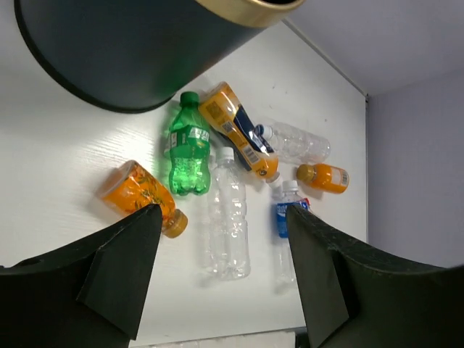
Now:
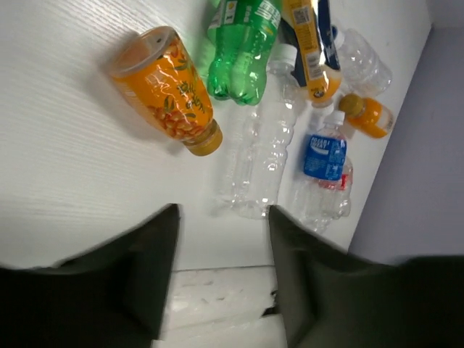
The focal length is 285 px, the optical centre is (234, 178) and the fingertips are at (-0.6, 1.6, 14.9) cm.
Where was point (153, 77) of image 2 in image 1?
[124, 191]
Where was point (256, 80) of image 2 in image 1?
[201, 176]
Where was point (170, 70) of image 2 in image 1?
[133, 185]
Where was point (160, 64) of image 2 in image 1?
[127, 182]
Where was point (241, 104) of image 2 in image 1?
[198, 194]
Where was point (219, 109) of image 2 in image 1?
[185, 202]
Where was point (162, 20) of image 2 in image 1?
[131, 156]
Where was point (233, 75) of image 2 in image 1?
[185, 176]
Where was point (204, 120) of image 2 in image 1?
[166, 211]
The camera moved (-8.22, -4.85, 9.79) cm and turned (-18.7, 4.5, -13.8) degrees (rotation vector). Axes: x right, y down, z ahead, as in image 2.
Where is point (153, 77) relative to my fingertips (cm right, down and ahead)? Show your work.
In image 1: (124, 191)
Lens distortion: small
Corrected for the turn = (124, 191) rotated by (18.7, -4.5, 13.8) degrees = (102, 63)
Disparity in x = 102 - 153 = -51 px
Pixels from centre = 102 - 234 = -132 px
Depth = (focal length × move right - pixels from centre × move ahead) / disparity = (285 × (-8.22) - (-132) × 9.79) / (-51) = (-2342.7 - (-1292.28)) / (-51) = -1050.42 / (-51) = 20.6 cm
Right of the camera = (x - centre x) × depth / focal length = (153 - 234) × 20.6 / 285 = -5.9 cm
Down from the camera = (y - centre y) × depth / focal length = (77 - 178) × 20.6 / 285 = -7.3 cm
From the fingertips = (right, down, depth) - fingertips = (-5.9, -7.3, 20.6) - (-0.6, 1.6, 14.9) = (-5.3, -8.9, 5.7) cm
Is that point where the fingertips would close? no
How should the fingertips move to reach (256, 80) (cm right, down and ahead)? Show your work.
In image 1: (201, 176)
Lens distortion: small
Corrected for the turn = (201, 176) rotated by (18.7, -4.5, 13.8) degrees = (189, 68)
Disparity in x = 189 - 256 = -67 px
Pixels from centre = 189 - 234 = -45 px
Depth = (focal length × move right - pixels from centre × move ahead) / disparity = (285 × (-8.22) - (-45) × 9.79) / (-67) = (-2342.7 - (-440.55)) / (-67) = -1902.15 / (-67) = 28.4 cm
Right of the camera = (x - centre x) × depth / focal length = (256 - 234) × 28.4 / 285 = 2.2 cm
Down from the camera = (y - centre y) × depth / focal length = (80 - 178) × 28.4 / 285 = -9.8 cm
From the fingertips = (right, down, depth) - fingertips = (2.2, -9.8, 28.4) - (-0.6, 1.6, 14.9) = (2.8, -11.4, 13.5) cm
Is that point where the fingertips would close? no
